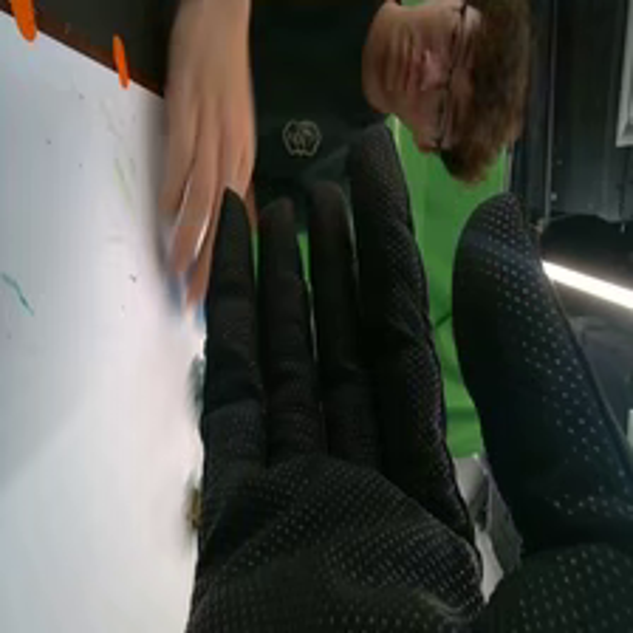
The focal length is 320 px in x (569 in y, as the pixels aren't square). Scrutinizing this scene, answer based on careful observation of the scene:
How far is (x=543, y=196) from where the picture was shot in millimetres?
2403

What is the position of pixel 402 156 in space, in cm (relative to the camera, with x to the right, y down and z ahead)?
(37.6, -40.2, 144.5)

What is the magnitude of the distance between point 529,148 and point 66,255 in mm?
3052

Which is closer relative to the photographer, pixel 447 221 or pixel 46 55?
pixel 46 55

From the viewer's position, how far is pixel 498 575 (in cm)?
274.6

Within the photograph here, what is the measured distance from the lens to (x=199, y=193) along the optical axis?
0.294 metres

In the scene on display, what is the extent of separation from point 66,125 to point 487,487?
11.410 feet

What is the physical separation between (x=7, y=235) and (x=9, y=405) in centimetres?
4.3

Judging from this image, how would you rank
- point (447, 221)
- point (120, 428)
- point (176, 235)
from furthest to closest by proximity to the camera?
point (447, 221), point (176, 235), point (120, 428)

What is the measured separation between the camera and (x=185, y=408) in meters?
0.325

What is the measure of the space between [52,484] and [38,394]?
0.092 ft

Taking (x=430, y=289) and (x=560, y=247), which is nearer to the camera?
(x=430, y=289)

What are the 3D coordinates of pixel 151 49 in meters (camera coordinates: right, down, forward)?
(-0.149, -0.131, 0.279)

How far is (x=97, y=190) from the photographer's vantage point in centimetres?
20.5

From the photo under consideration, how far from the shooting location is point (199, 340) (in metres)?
0.371

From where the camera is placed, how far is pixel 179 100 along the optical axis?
0.290m

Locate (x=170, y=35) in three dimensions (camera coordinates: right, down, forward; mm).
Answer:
(-149, -157, 317)

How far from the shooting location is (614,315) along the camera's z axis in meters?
1.769

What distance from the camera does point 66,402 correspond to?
0.571 feet

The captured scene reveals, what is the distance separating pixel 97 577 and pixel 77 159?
14.2 cm

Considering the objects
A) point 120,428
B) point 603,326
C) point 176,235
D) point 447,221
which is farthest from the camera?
point 603,326

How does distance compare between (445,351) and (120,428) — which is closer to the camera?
(120,428)

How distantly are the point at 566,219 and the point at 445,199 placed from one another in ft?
4.530
